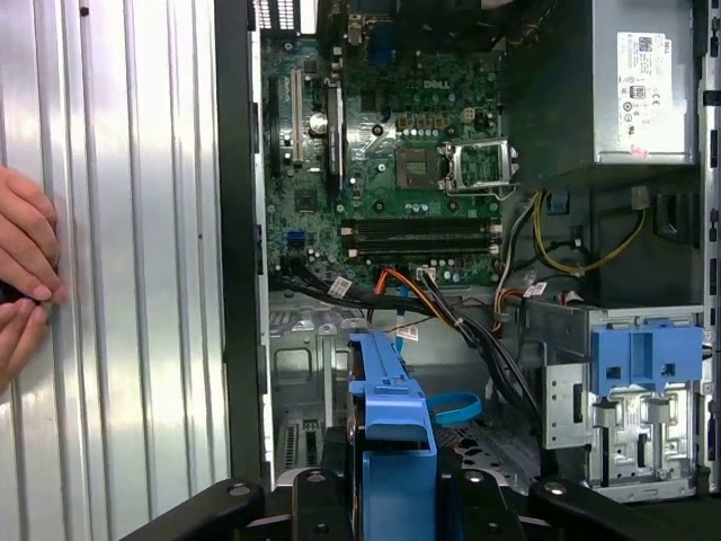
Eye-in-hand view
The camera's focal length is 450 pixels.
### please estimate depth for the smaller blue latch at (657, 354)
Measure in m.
0.313 metres

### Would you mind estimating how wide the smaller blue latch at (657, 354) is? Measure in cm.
4.7 centimetres

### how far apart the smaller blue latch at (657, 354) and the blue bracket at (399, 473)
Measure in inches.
10.8 inches

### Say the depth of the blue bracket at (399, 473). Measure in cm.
12.7 centimetres

